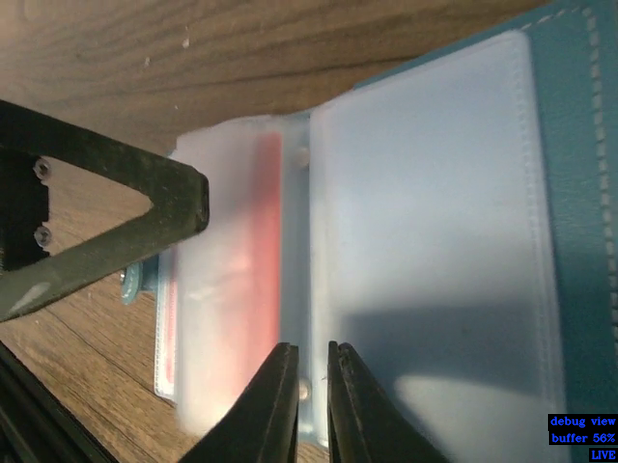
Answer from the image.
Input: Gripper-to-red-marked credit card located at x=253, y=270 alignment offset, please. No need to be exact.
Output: left: 2 cm, up: 1 cm
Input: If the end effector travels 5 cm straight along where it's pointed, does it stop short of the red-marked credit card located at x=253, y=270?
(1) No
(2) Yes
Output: (1) No
